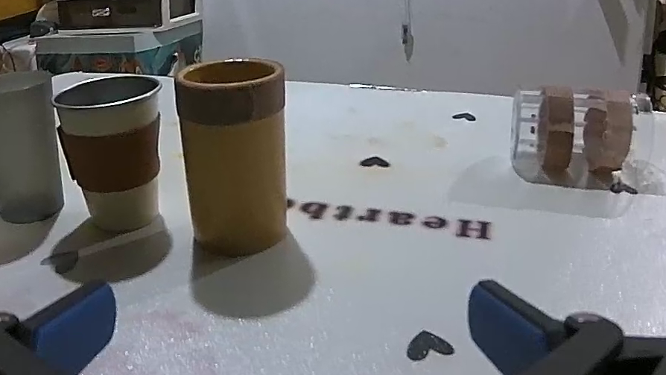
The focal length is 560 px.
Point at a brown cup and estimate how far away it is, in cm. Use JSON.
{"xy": [229, 104], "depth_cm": 33.4}
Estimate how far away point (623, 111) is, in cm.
42.3
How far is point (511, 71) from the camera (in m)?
1.248
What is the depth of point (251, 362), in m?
0.274
